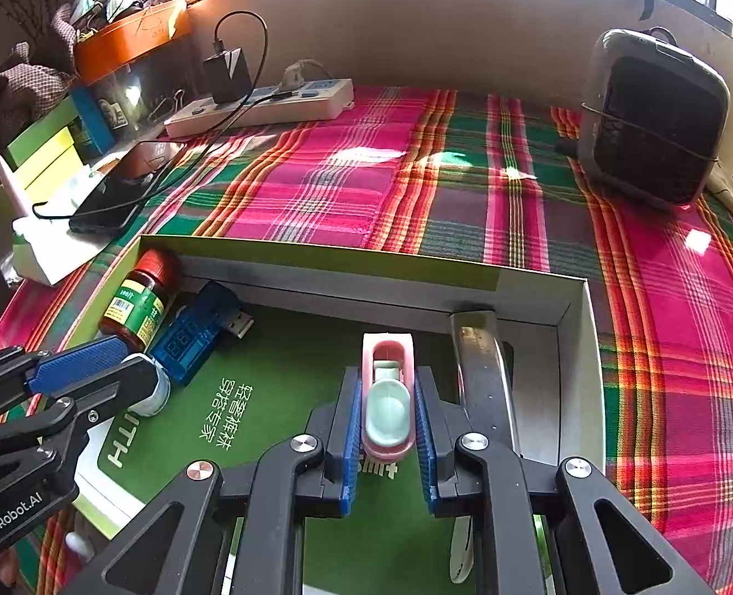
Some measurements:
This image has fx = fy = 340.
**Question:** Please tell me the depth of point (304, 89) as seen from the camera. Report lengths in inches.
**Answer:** ~12.9 inches

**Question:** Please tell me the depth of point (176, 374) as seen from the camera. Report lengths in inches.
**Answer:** ~5.5 inches

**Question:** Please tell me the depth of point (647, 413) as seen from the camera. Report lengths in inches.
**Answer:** ~4.3 inches

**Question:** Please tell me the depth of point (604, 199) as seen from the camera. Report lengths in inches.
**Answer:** ~7.9 inches

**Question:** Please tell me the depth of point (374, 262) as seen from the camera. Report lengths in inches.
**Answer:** ~5.6 inches

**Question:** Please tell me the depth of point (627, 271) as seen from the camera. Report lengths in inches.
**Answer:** ~6.3 inches

